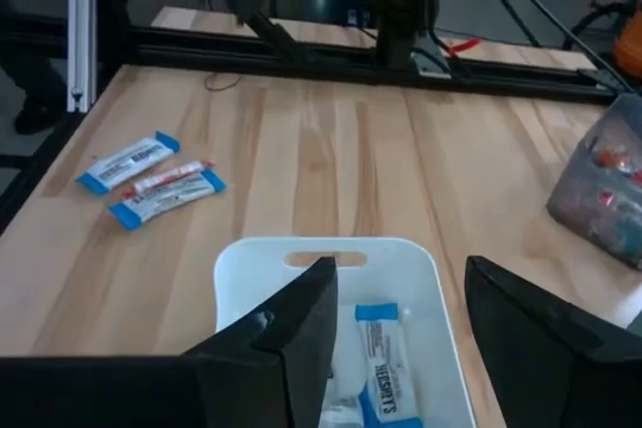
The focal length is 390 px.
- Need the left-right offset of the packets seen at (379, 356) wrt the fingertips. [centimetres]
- Left: 0.7 cm
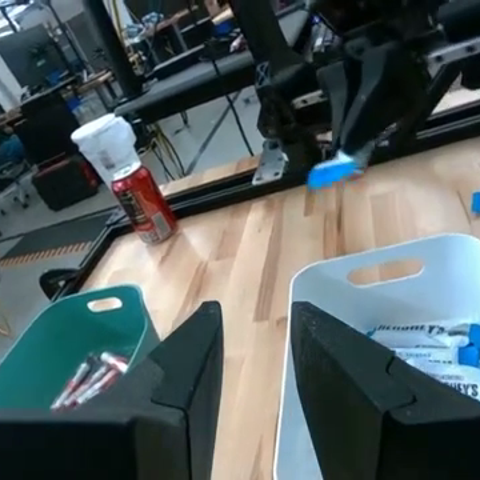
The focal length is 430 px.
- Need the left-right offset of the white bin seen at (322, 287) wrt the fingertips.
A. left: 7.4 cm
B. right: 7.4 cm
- B
